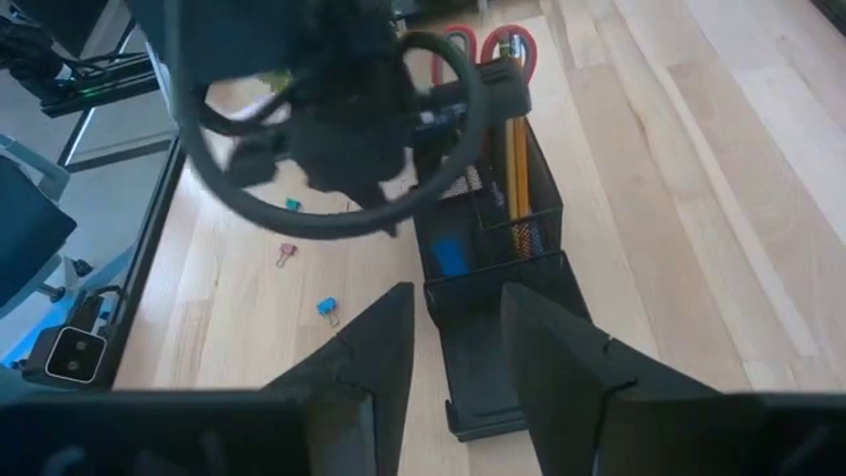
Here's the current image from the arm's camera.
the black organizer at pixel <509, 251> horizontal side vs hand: Right
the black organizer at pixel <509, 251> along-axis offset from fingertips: 0.190 m
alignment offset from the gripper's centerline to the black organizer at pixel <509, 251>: Right by 0.052 m, down by 0.063 m
